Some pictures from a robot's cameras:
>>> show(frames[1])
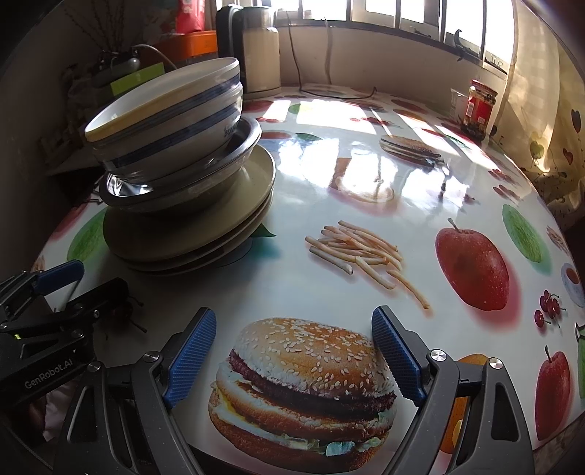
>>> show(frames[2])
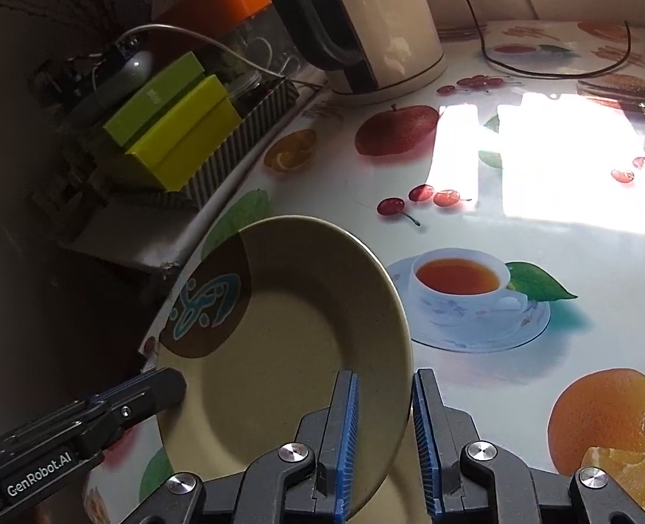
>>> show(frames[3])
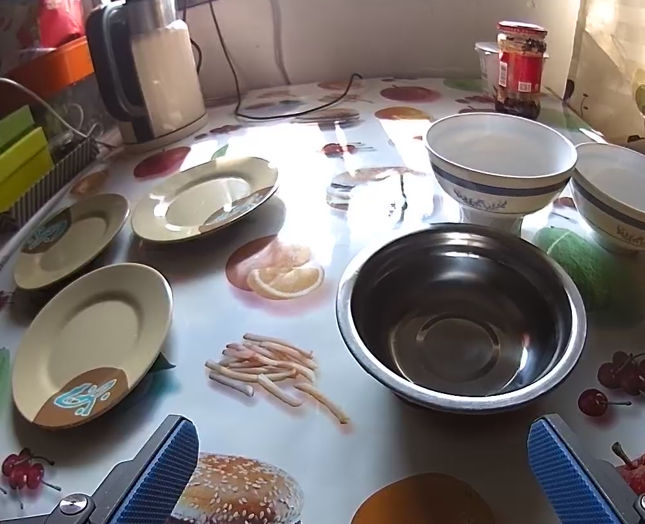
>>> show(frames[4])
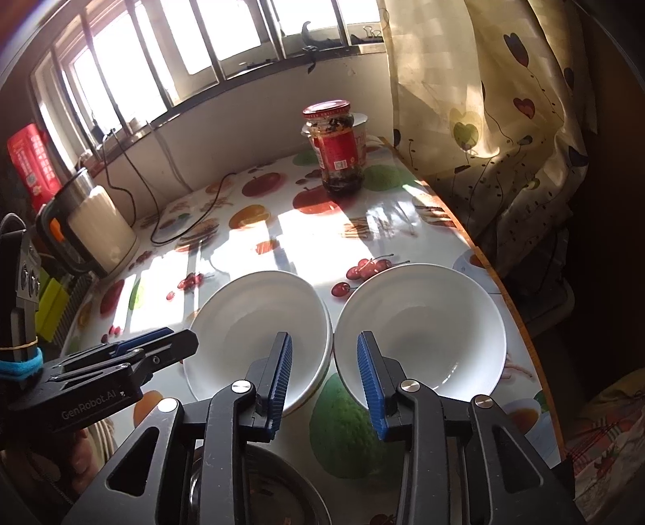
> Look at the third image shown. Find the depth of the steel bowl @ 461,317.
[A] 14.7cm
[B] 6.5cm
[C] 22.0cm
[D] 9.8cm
C
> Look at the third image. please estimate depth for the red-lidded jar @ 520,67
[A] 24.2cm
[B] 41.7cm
B
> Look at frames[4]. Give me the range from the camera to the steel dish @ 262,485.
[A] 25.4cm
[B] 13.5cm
B
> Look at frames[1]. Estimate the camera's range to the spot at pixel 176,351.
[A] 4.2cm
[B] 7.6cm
B
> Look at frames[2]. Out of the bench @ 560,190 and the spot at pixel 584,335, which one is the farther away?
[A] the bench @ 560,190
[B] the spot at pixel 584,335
A
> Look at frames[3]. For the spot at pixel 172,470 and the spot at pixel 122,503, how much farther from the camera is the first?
2.2cm.
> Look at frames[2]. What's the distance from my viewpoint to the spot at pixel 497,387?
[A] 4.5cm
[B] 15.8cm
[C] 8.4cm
B
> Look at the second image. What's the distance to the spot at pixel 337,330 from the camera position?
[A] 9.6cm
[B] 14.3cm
B
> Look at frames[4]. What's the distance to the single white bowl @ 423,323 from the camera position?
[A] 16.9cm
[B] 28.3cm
A
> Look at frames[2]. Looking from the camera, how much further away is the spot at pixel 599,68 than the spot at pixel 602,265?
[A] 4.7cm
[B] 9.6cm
B
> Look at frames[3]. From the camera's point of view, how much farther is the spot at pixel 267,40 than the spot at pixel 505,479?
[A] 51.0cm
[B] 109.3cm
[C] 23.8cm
A
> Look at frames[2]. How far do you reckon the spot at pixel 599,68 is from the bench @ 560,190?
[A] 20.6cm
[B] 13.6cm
A
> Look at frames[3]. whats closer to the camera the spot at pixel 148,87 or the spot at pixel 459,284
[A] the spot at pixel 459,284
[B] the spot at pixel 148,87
A
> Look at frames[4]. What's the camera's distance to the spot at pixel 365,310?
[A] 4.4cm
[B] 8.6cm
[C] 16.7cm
C
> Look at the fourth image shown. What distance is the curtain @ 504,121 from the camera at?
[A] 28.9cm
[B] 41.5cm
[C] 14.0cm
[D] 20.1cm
A
